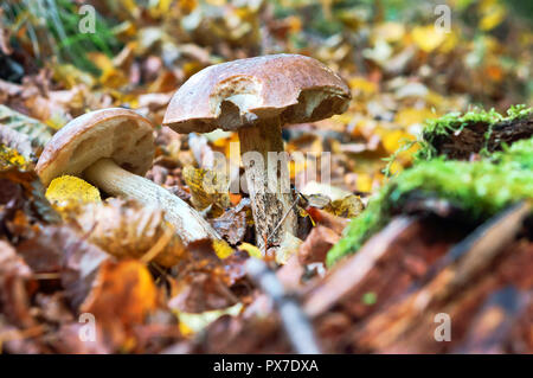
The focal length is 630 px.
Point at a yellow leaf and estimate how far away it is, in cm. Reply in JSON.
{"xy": [204, 318], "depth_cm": 32.3}
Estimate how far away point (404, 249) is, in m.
0.30
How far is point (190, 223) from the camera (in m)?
0.47
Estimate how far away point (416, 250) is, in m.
0.30
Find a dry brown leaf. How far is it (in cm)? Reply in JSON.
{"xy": [129, 230], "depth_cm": 34.6}
